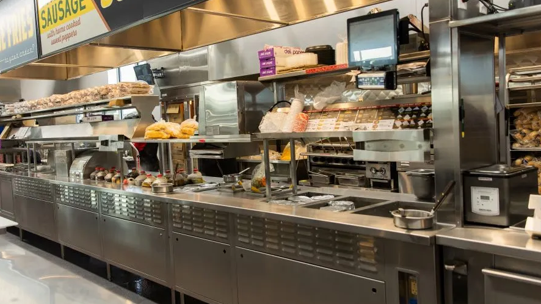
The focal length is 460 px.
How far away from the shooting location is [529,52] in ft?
15.7

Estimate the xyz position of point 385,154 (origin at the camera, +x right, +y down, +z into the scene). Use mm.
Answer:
(652, 14, 2671)

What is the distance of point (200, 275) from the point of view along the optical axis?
352 centimetres

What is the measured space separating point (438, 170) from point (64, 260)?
4545 mm

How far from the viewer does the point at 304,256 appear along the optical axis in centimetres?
280

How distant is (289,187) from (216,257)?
84 cm

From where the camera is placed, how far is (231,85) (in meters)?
3.67

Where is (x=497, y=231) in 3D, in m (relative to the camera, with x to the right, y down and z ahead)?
(1.06, 0.37, 2.26)

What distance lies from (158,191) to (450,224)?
243cm

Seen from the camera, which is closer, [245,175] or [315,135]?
[315,135]

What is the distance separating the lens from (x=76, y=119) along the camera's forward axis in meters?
7.53

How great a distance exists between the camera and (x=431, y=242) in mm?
2227

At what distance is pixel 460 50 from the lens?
7.79 ft

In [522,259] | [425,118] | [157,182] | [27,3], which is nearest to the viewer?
[522,259]

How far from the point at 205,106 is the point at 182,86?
127 inches

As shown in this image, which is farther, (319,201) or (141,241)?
(141,241)

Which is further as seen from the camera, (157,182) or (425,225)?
(157,182)

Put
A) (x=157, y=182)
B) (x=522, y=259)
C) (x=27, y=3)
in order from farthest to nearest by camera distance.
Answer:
1. (x=27, y=3)
2. (x=157, y=182)
3. (x=522, y=259)

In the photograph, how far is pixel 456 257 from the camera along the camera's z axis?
2.24m

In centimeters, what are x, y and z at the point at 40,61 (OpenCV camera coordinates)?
(-266, -104, 510)

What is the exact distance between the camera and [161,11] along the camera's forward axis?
126 inches

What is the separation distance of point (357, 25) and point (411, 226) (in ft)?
3.76

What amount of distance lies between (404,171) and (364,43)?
2.78 meters
